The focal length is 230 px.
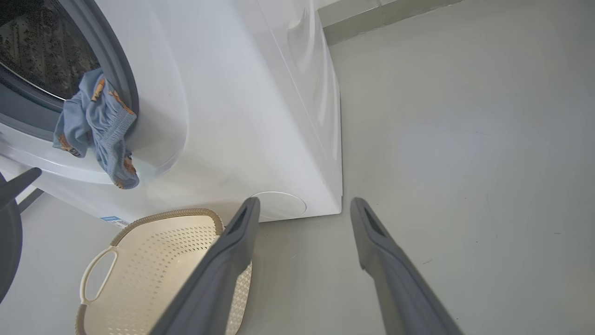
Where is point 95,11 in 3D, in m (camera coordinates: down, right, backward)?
(-0.140, -0.181, -0.191)

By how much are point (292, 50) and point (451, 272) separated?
0.380 metres

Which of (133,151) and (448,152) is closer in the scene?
(133,151)

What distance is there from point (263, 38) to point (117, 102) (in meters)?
0.187

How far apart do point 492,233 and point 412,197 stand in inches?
4.89

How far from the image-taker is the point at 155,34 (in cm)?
19.7

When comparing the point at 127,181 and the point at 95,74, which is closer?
the point at 95,74

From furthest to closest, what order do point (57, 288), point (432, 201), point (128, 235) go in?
1. point (57, 288)
2. point (128, 235)
3. point (432, 201)

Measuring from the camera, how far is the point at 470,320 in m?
0.284

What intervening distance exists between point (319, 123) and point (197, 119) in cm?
18.3

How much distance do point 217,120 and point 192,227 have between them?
0.298 meters

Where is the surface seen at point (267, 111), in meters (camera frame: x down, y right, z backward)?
(-0.060, -0.032, -0.247)

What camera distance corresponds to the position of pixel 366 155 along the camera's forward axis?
0.506 metres

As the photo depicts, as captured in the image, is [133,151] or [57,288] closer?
[133,151]

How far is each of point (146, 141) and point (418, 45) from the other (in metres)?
0.731

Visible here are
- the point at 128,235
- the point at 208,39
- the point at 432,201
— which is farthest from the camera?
the point at 128,235

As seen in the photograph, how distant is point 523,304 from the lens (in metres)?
0.270

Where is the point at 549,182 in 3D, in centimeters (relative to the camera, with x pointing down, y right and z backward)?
(2.3, 39.1, -33.2)

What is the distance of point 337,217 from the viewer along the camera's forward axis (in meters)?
0.450

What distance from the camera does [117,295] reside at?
42.2cm

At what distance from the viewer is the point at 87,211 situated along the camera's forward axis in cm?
49.7

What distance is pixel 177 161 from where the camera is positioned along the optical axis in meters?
0.328

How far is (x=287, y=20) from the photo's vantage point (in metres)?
0.278
